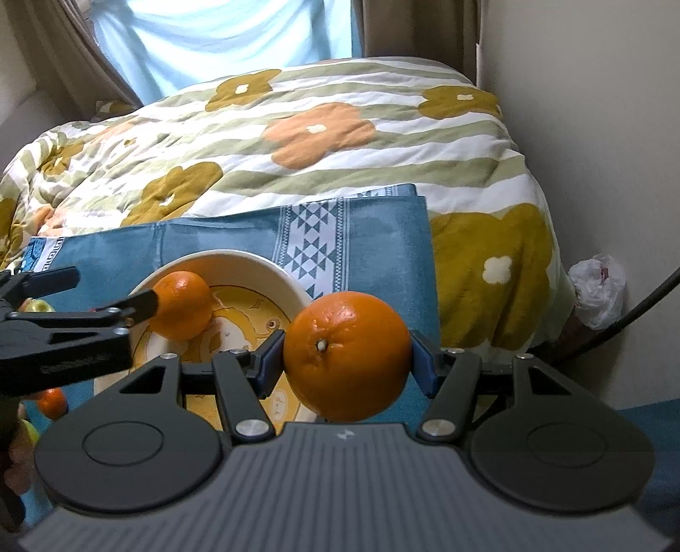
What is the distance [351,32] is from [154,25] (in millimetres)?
975

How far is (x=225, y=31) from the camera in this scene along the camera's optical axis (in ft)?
3.632

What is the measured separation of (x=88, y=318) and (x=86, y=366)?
0.032 metres

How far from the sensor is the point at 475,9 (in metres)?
0.833

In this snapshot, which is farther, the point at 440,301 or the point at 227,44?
the point at 227,44

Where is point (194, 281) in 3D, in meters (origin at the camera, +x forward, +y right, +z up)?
(0.227, -0.117, -0.014)

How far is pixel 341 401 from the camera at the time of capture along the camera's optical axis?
11.0cm

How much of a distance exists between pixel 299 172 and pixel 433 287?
0.516 m

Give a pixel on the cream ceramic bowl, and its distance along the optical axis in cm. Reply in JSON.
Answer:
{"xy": [293, 283], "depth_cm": 22.7}

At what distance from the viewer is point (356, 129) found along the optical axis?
730 millimetres

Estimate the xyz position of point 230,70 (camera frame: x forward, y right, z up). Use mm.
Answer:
(1271, -552, 942)

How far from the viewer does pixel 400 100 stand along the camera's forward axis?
0.794m

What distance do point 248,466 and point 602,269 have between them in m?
0.726

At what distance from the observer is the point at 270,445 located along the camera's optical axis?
52 millimetres

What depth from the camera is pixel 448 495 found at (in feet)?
0.126

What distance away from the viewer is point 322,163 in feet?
2.237

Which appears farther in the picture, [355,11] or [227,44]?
[227,44]
